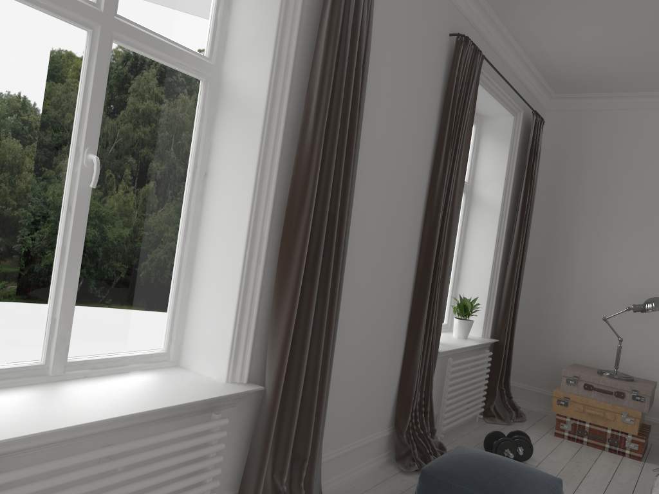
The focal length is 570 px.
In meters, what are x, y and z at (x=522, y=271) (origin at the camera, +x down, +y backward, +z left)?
(0.22, -5.19, -1.76)

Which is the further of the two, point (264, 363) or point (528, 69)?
point (528, 69)

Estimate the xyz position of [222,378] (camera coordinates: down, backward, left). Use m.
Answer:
(0.54, -2.33, 0.43)

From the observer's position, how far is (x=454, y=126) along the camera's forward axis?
3622 millimetres

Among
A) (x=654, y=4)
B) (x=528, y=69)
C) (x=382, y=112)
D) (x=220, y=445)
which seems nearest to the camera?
(x=220, y=445)

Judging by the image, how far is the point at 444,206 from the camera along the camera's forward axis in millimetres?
3701

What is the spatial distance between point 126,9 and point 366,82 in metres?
1.06

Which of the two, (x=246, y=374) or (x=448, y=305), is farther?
(x=448, y=305)

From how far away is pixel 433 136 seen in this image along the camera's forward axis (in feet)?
11.7

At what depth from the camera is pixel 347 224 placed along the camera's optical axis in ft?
8.59

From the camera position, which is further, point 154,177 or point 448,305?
point 448,305

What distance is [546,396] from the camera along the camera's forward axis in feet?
17.7

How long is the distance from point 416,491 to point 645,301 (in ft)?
9.81

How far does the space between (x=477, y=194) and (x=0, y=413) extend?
4.21 metres

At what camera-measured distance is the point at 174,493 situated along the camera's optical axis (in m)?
2.11

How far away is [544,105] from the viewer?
547 cm

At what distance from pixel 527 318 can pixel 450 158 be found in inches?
100

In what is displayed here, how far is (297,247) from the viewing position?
2336mm

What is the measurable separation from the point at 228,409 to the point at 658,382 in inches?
165

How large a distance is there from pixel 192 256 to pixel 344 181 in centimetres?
74

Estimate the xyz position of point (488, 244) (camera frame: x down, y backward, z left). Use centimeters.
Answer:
(-2, -497, -139)

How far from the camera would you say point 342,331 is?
2955 mm

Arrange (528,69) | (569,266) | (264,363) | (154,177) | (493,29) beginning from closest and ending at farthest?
(154,177), (264,363), (493,29), (528,69), (569,266)
